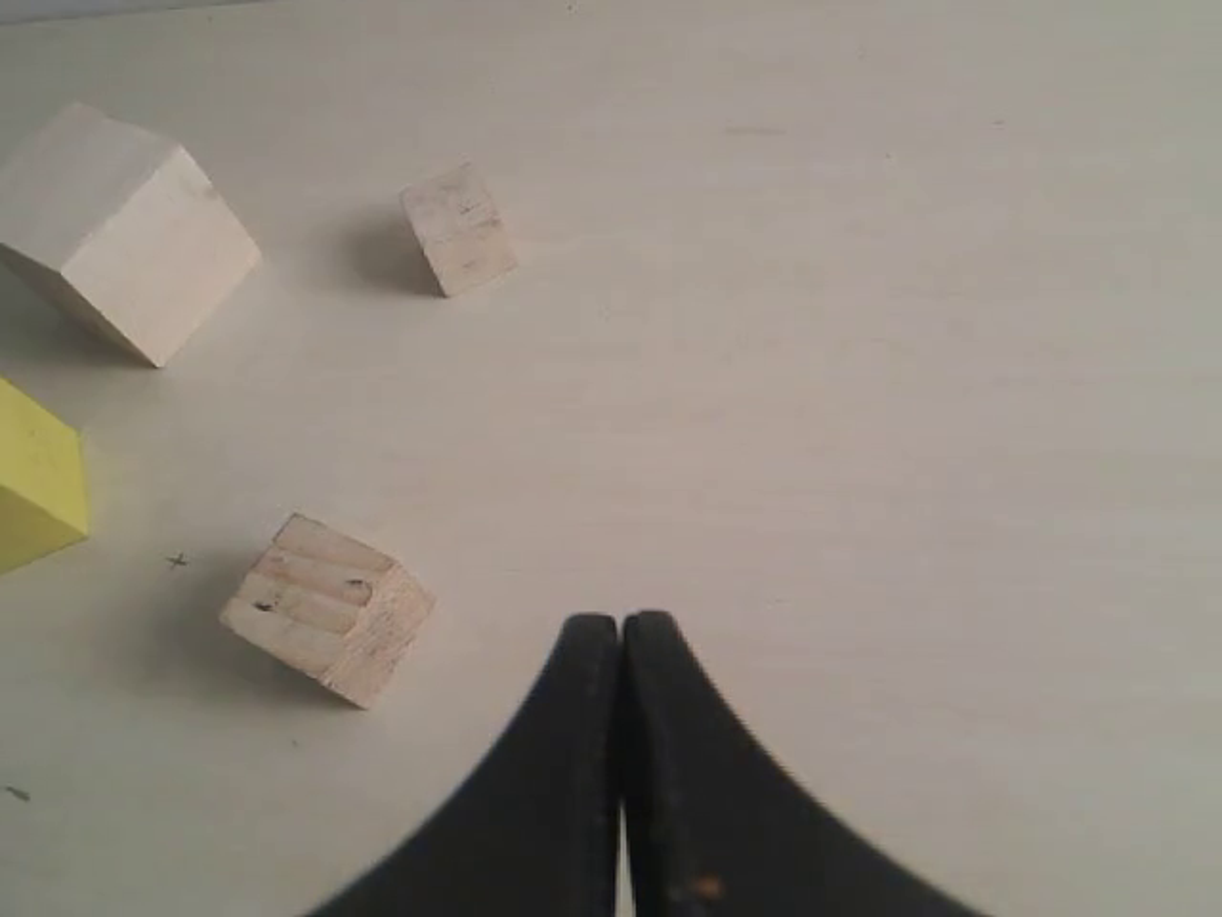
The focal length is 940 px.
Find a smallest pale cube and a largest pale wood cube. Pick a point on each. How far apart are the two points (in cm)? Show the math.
Smallest pale cube: at (461, 228), depth ≈ 44.3 cm
Largest pale wood cube: at (125, 228), depth ≈ 43.0 cm
Gap in the image plane ≈ 15.0 cm
Depth gap = 44.3 - 43.0 = 1.3 cm
Distance = sqrt(gap in the image plane^2 + depth gap^2) = sqrt(15.0^2 + 1.3^2) = 15.1 cm
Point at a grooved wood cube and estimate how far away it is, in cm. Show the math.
Pixel: (329, 604)
Edges: (258, 562), (406, 652)
Size in the image = sqrt((406 - 258)^2 + (652 - 562)^2) = 173 px
Actual size ≈ 6.9 cm
Distance = focal length * actual size / size in the image = 940 * 6.9 / 173 = 37.5 cm
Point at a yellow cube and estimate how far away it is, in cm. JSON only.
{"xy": [35, 501], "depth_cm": 40.4}
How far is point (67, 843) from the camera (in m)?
0.372
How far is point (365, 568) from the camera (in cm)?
35.1
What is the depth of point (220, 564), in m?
0.420
